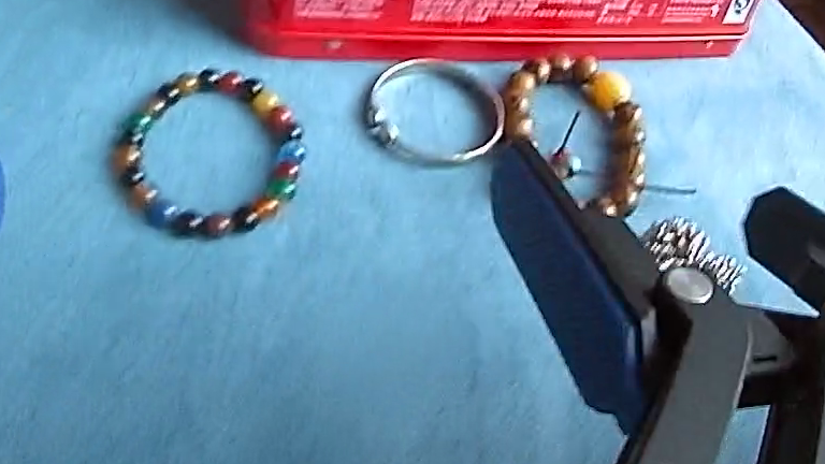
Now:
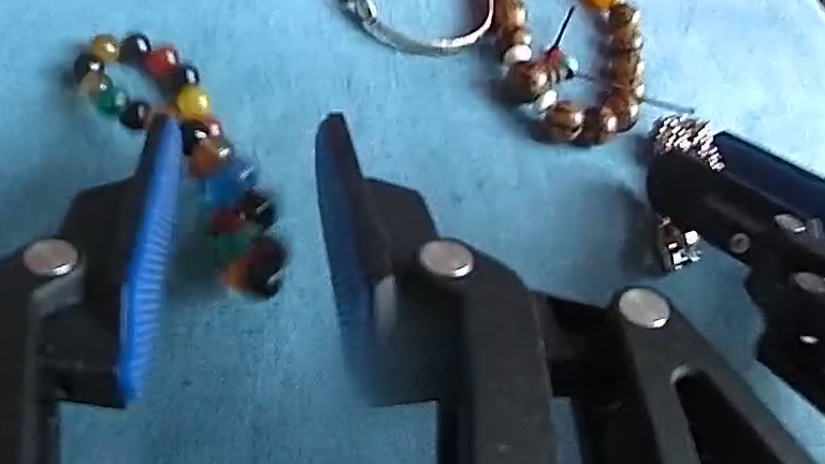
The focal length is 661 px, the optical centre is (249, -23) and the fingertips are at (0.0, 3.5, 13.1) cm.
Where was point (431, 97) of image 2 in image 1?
[447, 205]
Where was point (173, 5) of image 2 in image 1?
[221, 140]
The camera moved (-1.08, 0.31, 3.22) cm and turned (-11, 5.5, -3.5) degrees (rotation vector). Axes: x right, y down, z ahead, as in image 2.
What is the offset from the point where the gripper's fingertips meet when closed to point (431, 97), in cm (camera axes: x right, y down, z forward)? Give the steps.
Match in image 1: (447, 205)
Lens distortion: too large to triangulate
Depth by eye ≈ 17.3 cm
Right of the camera ≈ 4.9 cm
Down from the camera ≈ 3.3 cm
Offset = (right, down, depth) - fingertips = (4.9, 3.3, 17.3) - (0.0, 3.5, 13.1) = (4.9, -0.2, 4.2) cm
Would closing now pinch that exact spot? no
